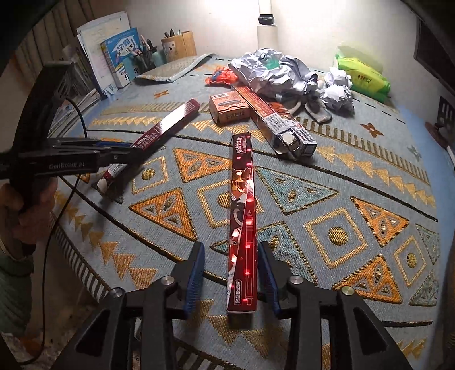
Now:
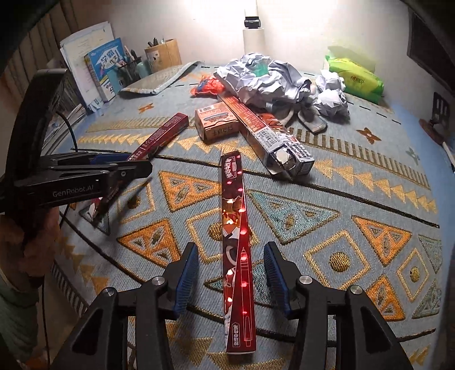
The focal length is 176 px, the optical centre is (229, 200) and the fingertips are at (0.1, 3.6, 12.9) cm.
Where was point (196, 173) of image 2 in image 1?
[209, 150]
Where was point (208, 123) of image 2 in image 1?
[221, 108]
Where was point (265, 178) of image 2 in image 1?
[271, 157]
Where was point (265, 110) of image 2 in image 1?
[275, 100]
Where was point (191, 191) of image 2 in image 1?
[203, 166]
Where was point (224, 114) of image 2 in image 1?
[237, 101]
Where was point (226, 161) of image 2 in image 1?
[237, 140]
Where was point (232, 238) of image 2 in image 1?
[239, 202]
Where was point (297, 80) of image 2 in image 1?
[306, 74]
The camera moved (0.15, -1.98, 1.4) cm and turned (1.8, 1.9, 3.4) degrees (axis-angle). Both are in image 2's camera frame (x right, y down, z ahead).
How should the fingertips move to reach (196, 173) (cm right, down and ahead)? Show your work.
Same point in image 1: (209, 150)
Lens distortion: small
With the camera's turn undone = (209, 150) rotated by (-1.8, -1.9, -3.4) degrees = (200, 157)
Shift in y = 157 - 173 = -16 px
Pixels from centre = 157 - 200 = -43 px
Depth = (focal length × move down - pixels from centre × move ahead) / shift = (176 × (-1.98) - (-43) × 1.4) / (-16) = (-348.48 - (-60.2)) / (-16) = -288.28 / (-16) = 18.0 cm
Right of the camera = (x - centre x) × depth / focal length = (196 - 229) × 18.0 / 176 = -3.4 cm
Down from the camera = (y - centre y) × depth / focal length = (173 - 200) × 18.0 / 176 = -2.8 cm
Offset = (right, down, depth) - fingertips = (-3.4, -2.8, 18.0) - (0.1, 3.6, 12.9) = (-3.5, -6.4, 5.1) cm
Is that point where the fingertips would close? no
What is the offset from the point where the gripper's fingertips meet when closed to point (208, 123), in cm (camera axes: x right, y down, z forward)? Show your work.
Same point in image 1: (221, 108)
Lens distortion: too large to triangulate
Depth by eye ≈ 18.6 cm
Right of the camera ≈ -2.4 cm
Down from the camera ≈ -8.8 cm
Offset = (right, down, depth) - fingertips = (-2.4, -8.8, 18.6) - (0.1, 3.6, 12.9) = (-2.5, -12.4, 5.7) cm
Is that point where the fingertips would close? no
